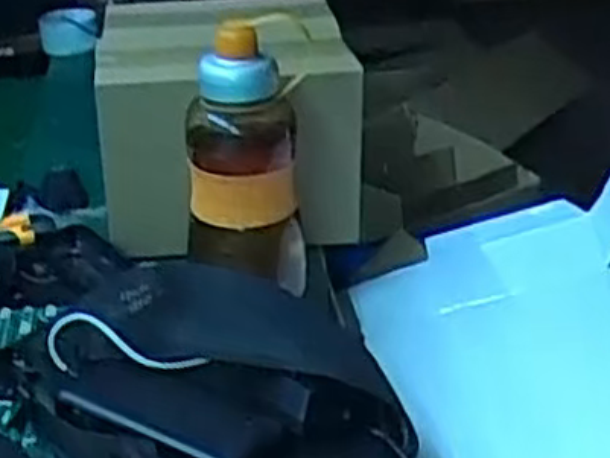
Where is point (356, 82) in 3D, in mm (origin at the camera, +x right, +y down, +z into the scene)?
(45, -128, 901)

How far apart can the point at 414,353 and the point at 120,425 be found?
360mm

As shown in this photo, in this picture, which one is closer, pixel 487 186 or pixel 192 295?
pixel 192 295

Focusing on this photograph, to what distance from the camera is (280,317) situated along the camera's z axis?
743mm

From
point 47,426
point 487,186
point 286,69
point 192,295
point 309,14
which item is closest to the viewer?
point 47,426

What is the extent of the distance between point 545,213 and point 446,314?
0.134 meters

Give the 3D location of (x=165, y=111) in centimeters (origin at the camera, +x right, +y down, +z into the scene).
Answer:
(-12.2, -10.2, 89.3)

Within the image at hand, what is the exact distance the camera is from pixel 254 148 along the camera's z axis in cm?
76.1

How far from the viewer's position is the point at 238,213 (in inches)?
29.71

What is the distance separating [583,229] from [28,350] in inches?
20.11

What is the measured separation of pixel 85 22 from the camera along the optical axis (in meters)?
1.396

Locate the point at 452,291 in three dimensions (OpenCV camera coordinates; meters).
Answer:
(0.138, 0.058, 0.959)

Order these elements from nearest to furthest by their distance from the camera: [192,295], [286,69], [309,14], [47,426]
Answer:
1. [47,426]
2. [192,295]
3. [286,69]
4. [309,14]

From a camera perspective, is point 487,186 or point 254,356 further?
point 487,186

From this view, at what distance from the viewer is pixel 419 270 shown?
0.983 meters

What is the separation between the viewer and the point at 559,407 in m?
0.946

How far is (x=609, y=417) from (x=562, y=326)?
9.3 cm

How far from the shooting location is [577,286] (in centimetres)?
92.6

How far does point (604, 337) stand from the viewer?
36.69 inches

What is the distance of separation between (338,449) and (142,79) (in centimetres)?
37.9

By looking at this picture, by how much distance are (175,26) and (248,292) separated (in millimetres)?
340

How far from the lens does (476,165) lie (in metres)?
1.486
